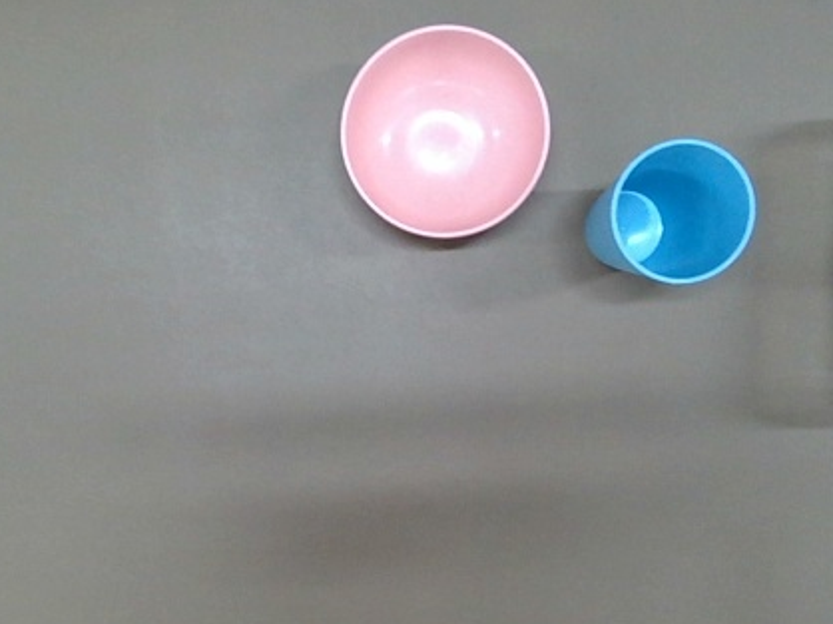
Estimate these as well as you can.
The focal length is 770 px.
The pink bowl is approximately 14 cm in width.
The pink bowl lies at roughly 54 cm from the camera.
